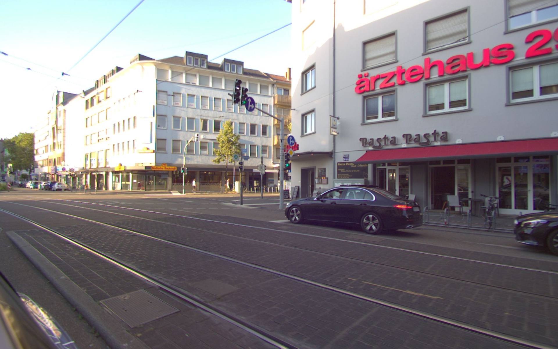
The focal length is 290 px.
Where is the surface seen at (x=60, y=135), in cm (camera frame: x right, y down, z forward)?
(-4649, -791, 6301)

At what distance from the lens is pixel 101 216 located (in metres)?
11.8

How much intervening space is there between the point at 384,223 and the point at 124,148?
40.2 m

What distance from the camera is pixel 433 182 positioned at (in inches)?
583

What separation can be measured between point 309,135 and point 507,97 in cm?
1103

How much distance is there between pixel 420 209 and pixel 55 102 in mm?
80523

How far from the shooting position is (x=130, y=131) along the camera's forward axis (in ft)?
130

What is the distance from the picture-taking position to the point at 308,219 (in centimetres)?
1005

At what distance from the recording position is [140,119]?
37517mm

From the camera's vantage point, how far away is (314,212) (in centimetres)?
993

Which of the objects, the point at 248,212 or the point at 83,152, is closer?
the point at 248,212

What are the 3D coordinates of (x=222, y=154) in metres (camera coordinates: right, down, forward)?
(-6.77, -2.37, 37.45)

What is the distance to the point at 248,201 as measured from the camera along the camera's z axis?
2317 centimetres

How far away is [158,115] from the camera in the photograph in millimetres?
37556

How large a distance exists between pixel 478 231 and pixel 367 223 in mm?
4244

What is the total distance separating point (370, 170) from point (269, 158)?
2813 centimetres

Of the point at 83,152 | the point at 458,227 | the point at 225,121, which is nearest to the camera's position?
the point at 458,227

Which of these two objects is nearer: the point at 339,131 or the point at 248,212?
the point at 248,212

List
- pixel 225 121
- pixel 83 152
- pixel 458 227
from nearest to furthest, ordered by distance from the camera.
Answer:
1. pixel 458 227
2. pixel 225 121
3. pixel 83 152

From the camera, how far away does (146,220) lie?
10637mm

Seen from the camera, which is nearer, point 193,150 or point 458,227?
point 458,227

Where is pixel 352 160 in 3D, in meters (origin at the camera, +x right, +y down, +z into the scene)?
(4.59, -0.73, 17.19)

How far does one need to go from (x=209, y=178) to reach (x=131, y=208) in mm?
32059
